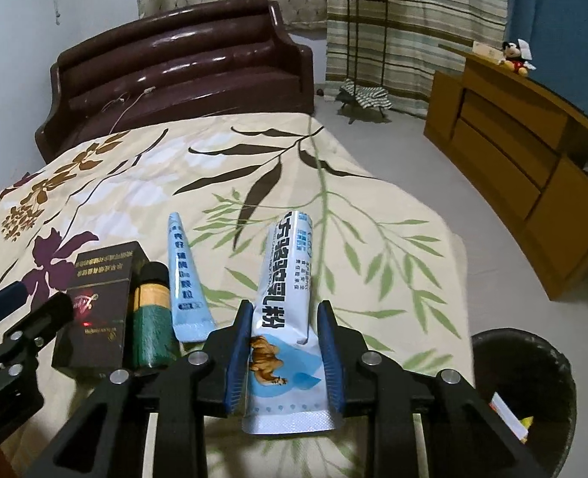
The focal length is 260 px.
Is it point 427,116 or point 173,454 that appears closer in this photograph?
point 173,454

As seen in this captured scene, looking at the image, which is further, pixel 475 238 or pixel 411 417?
pixel 475 238

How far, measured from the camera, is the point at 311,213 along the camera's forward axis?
0.196m

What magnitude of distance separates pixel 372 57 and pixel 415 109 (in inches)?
21.22

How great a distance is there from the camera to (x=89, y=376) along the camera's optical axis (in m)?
0.100

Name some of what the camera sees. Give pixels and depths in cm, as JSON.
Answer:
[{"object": "white-and-blue sachet", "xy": [286, 310], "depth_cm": 10.6}]

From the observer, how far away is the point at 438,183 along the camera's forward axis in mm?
1225

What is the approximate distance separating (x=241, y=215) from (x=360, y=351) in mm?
141

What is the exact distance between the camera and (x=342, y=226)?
18.6 cm

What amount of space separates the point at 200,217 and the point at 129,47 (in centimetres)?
212.3

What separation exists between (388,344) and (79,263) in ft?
0.664

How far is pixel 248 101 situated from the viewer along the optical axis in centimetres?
148.0

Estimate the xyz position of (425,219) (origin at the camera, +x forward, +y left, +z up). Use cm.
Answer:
(18.9, -10.2, 1.6)

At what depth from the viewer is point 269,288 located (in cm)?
11.2

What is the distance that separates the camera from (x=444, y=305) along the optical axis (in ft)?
0.448

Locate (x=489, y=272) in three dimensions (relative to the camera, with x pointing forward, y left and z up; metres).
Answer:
(0.843, -0.785, -0.128)

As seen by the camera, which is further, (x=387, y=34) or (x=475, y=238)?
(x=387, y=34)

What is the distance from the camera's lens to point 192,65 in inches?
59.47
